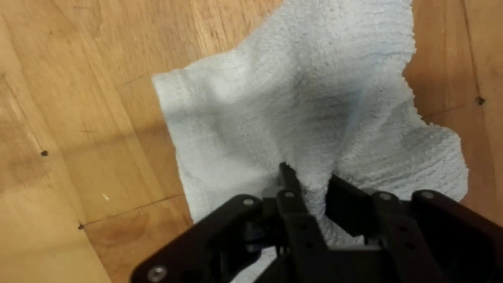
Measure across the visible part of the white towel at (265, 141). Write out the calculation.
True size ~ 15.2 cm
Opposite edges: (178, 172), (412, 90)
Apparent size = sqrt((412 - 178)**2 + (172 - 90)**2) = 248 px
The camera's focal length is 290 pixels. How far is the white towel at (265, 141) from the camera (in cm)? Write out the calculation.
Depth = focal length * true size / apparent size = 290 * 15.2 / 248 = 17.8 cm
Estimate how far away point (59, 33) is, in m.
0.200
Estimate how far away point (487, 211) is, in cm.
20.5
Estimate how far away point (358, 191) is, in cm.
12.9
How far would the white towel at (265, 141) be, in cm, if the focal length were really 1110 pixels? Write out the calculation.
Depth = focal length * true size / apparent size = 1110 * 15.2 / 248 = 68.0 cm
